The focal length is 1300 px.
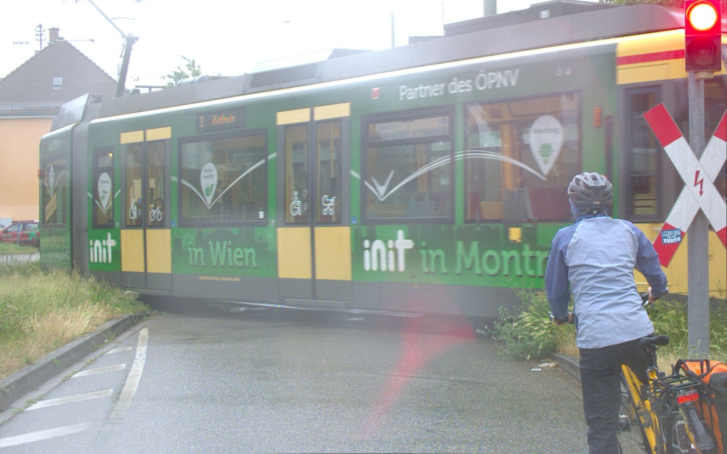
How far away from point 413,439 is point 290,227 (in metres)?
8.19

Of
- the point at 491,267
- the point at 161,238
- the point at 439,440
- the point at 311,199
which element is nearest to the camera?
the point at 439,440

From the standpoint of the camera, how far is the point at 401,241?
14.6m

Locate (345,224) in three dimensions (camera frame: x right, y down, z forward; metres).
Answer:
(-0.19, 0.03, 15.45)

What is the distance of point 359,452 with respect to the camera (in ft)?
26.0

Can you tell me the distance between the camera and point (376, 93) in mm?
14996

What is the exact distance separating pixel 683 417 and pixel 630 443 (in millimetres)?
656

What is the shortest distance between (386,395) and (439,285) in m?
3.91

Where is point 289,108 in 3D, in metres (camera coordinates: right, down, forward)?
(-0.90, -1.44, 16.43)

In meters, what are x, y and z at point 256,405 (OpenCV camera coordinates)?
(-0.78, 1.36, 9.73)

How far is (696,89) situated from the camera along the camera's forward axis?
11.7 metres

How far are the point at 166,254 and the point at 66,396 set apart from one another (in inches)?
341

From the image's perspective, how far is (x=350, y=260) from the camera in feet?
50.6

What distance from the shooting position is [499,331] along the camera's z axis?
12285 mm

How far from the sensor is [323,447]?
8.02 meters

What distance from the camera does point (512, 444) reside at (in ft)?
27.0

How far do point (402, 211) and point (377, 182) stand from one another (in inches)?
29.5

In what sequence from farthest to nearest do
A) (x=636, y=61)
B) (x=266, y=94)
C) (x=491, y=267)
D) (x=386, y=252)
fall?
(x=266, y=94) > (x=386, y=252) > (x=491, y=267) > (x=636, y=61)

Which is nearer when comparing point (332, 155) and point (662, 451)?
point (662, 451)

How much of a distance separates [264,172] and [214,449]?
356 inches

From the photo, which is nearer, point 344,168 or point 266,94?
point 344,168

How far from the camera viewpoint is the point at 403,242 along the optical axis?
1463cm

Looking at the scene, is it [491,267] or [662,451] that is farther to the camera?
[491,267]
